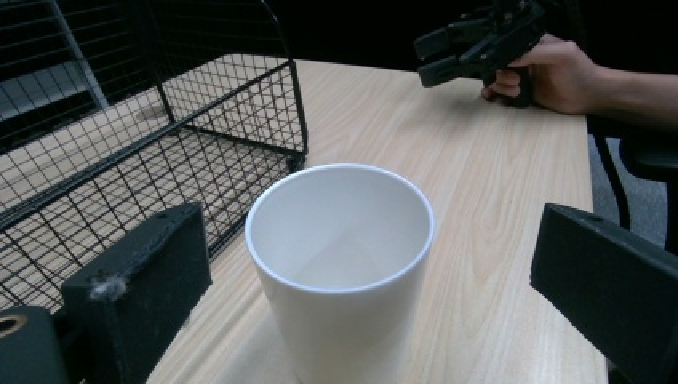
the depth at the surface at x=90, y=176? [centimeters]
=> Roughly 17.0 centimeters
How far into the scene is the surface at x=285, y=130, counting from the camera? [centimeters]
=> Roughly 41.4 centimeters
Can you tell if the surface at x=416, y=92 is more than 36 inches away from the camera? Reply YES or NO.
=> NO
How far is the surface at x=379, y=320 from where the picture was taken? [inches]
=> Roughly 4.9 inches
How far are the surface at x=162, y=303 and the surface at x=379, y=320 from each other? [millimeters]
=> Roughly 78 millimeters
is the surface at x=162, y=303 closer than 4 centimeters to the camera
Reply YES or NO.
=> NO
